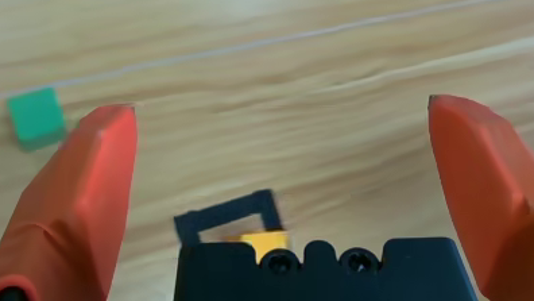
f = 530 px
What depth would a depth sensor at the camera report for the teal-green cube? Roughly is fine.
The range from the camera to the teal-green cube is 18 in.
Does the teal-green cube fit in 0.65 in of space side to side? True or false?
False.
